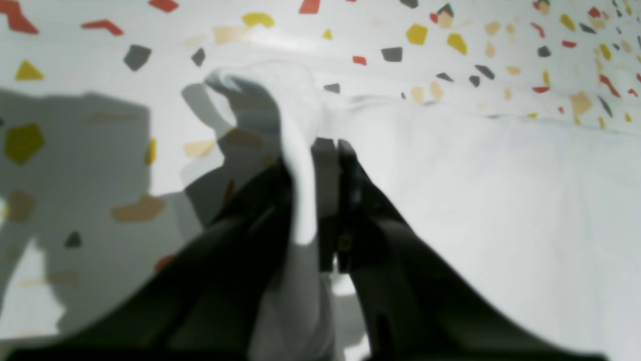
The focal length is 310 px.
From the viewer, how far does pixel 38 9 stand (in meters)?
0.120

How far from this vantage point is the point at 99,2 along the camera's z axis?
128 millimetres

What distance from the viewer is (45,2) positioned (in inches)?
4.78

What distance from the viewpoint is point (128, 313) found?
52 millimetres

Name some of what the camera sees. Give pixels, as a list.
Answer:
- shirt (301,205)

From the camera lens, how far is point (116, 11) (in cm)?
13.0

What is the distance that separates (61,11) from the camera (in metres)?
0.123

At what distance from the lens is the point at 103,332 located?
0.049 meters
